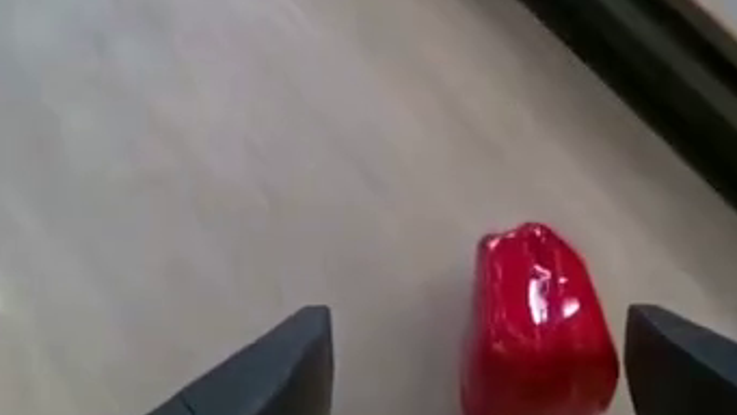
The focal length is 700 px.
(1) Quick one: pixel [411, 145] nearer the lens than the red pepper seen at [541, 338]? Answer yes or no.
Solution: no
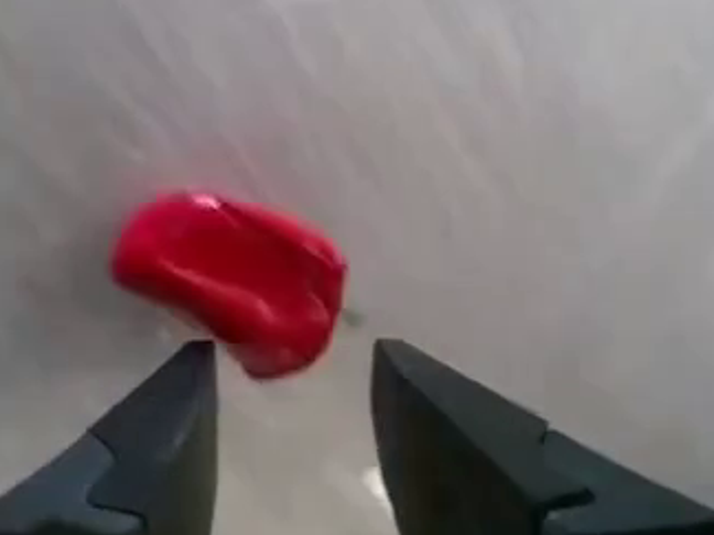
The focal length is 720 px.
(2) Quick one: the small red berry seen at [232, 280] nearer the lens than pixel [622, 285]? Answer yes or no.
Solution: yes
